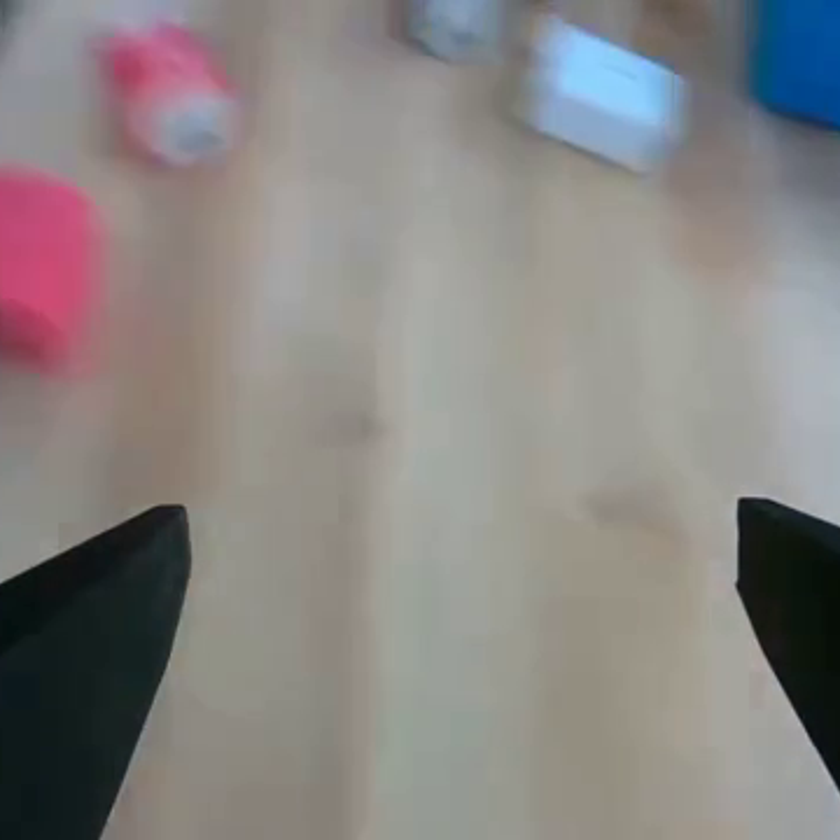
Moving the pink charger at pixel x=5, y=283 over to the white charger at pixel x=603, y=94 requires a horizontal shift in the frame to the right.
The depth of the pink charger at pixel x=5, y=283 relative to the white charger at pixel x=603, y=94, from the camera's perspective: closer.
the on-screen vertical direction for getting the white charger at pixel x=603, y=94 to the pink charger at pixel x=5, y=283 is down
